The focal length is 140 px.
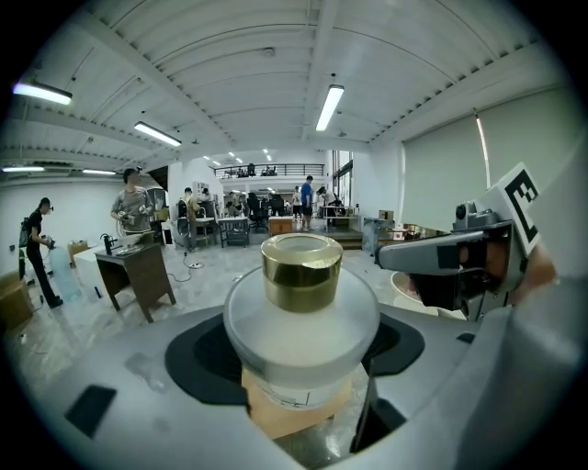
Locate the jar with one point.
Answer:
(300, 308)

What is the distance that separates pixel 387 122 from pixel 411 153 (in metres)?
0.799

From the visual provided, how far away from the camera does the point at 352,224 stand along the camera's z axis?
4.528 meters

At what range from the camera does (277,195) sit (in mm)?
3855

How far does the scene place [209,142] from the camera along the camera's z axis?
2.797m

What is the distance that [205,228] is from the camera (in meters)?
3.276

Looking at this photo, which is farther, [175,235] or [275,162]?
[275,162]

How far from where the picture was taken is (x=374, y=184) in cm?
330.0

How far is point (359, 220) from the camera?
158.61 inches

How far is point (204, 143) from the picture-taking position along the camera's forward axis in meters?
2.786

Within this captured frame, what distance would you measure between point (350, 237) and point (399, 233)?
1.203 meters

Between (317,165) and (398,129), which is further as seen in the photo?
(317,165)

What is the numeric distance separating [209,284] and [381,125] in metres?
4.291

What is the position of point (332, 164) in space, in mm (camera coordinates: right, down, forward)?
(1341, -2710, 4962)

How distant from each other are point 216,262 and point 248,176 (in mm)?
3484

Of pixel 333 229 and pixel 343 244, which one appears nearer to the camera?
pixel 343 244

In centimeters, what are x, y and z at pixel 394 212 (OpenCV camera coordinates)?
(209.4, -48.0, 262.8)

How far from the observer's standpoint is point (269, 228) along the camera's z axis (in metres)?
3.347
